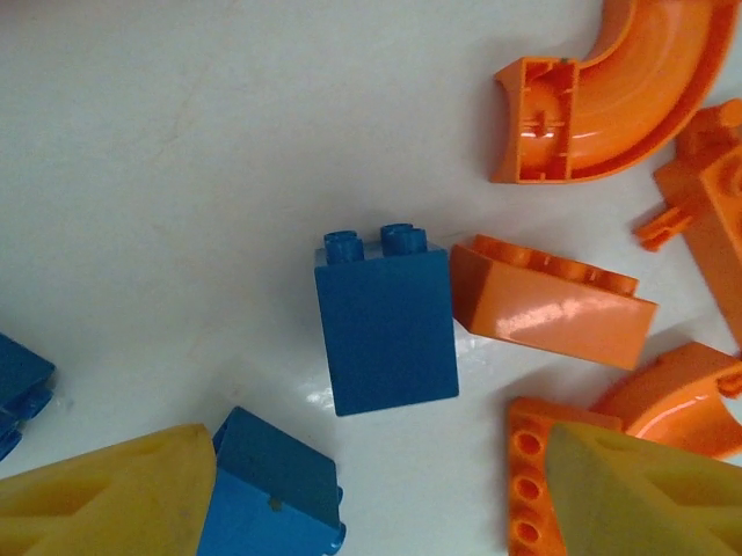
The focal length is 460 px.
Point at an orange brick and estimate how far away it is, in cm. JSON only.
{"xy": [551, 304], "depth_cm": 11.3}
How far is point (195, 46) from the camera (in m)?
0.12
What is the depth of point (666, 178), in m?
0.14
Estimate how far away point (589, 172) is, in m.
0.13
